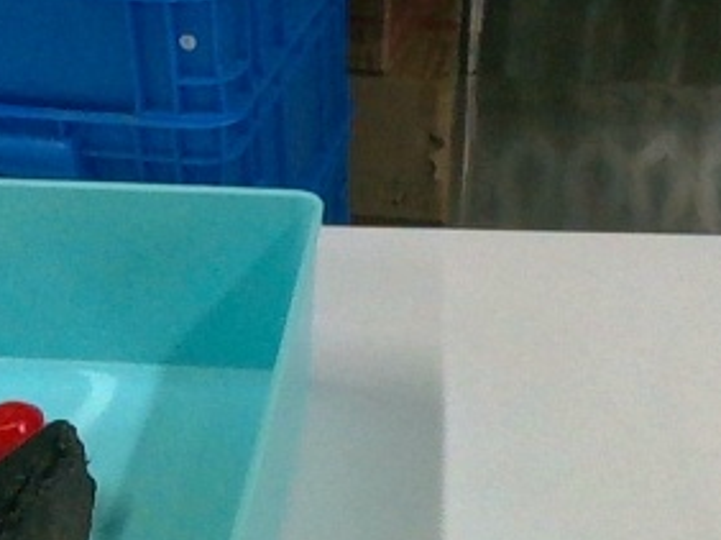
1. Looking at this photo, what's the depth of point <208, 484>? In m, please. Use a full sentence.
Seen from the camera, point <208, 484> lies at a depth of 0.459 meters.
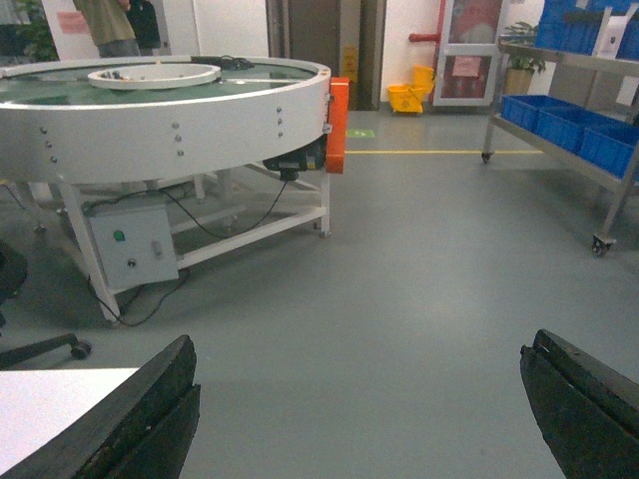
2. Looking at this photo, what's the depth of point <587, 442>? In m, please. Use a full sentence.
Seen from the camera, point <587, 442> lies at a depth of 0.082 meters.
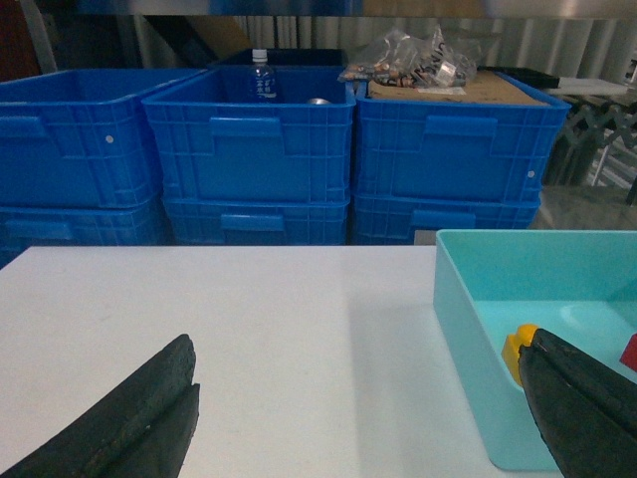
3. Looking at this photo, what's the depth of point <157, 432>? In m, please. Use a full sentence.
Seen from the camera, point <157, 432> lies at a depth of 0.080 meters.
